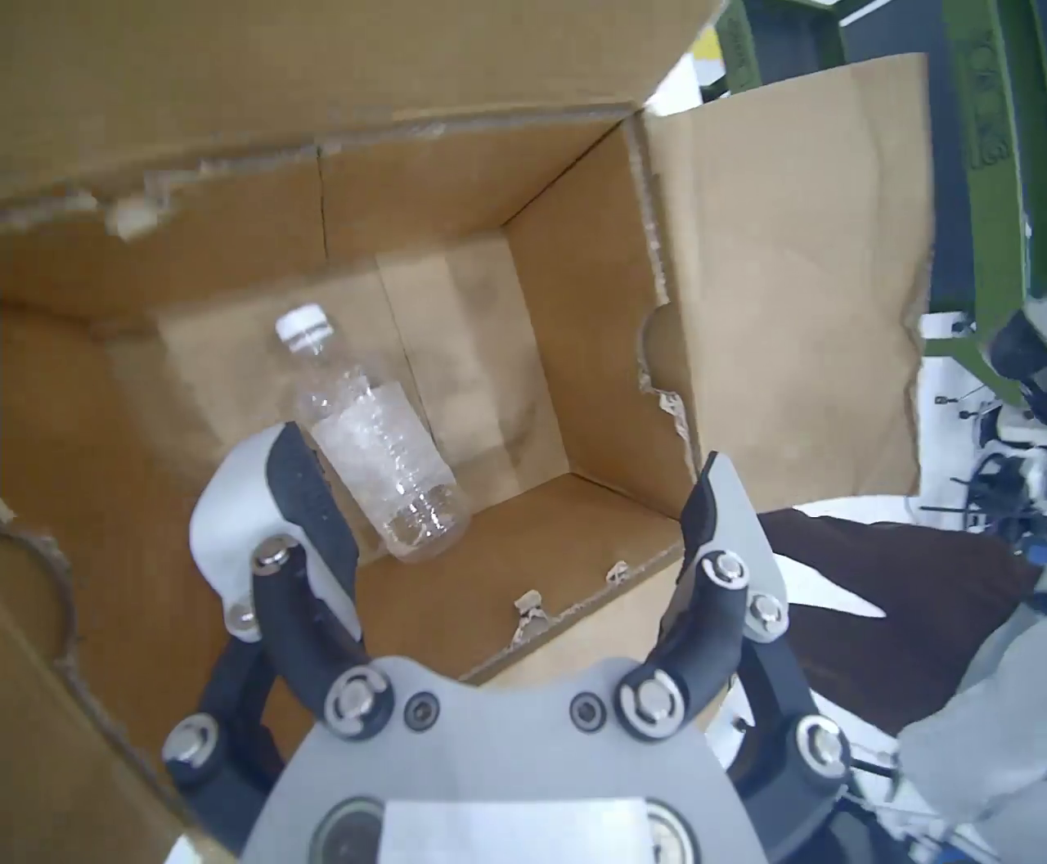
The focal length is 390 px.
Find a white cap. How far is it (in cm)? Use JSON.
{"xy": [311, 316], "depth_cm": 24.3}
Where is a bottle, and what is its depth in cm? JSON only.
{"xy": [361, 418], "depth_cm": 25.9}
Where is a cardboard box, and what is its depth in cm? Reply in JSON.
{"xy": [594, 298], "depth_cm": 25.4}
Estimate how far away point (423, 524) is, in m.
0.276
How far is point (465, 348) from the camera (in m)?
0.321
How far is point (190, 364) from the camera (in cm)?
24.3
